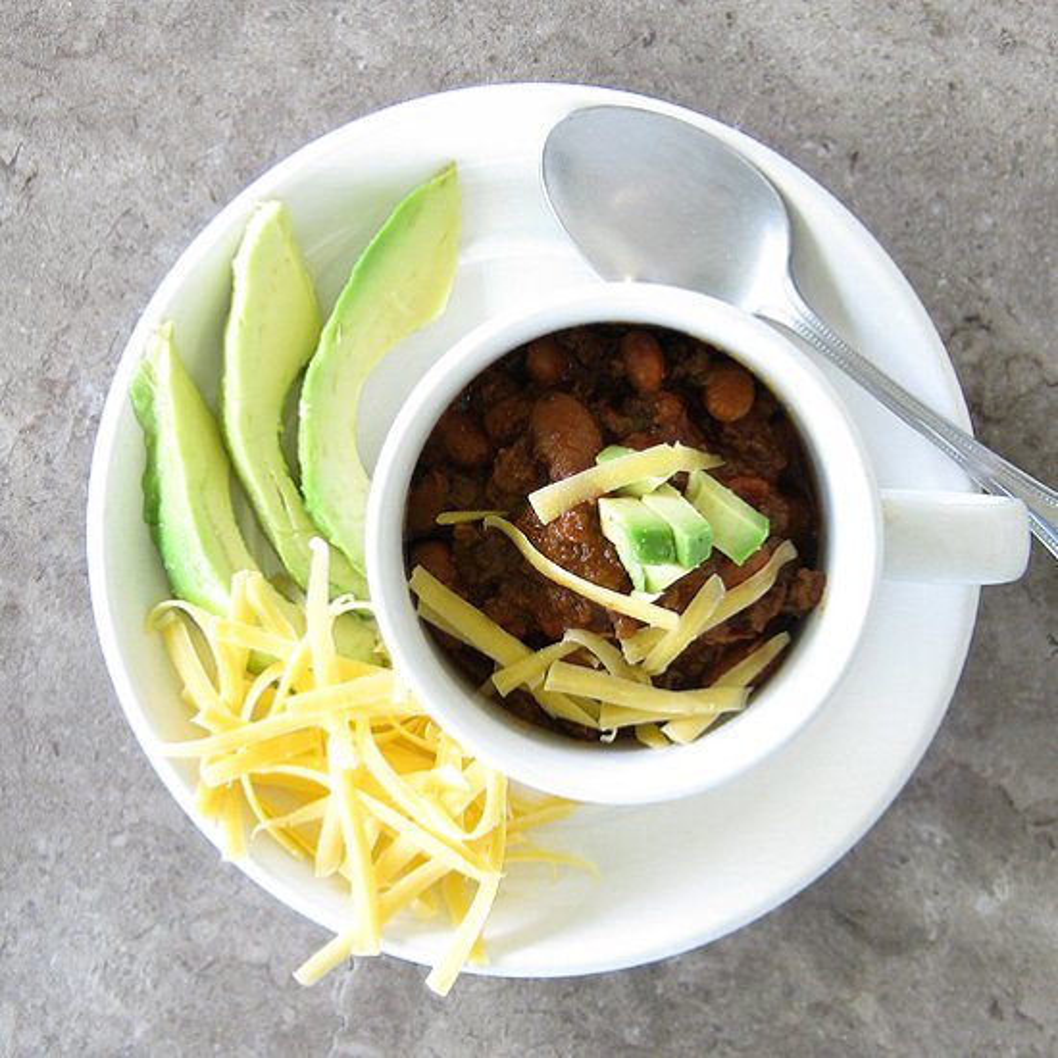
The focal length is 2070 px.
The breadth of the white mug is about 10.3 cm.
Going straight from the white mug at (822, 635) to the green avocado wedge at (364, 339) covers 12.4 cm.
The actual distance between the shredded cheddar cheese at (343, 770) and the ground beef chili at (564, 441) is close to 9.5 cm.
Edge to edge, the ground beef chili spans 8.7 cm.
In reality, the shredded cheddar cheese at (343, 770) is 7.8 cm wide.
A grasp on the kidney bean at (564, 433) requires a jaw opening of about 1.3 cm.
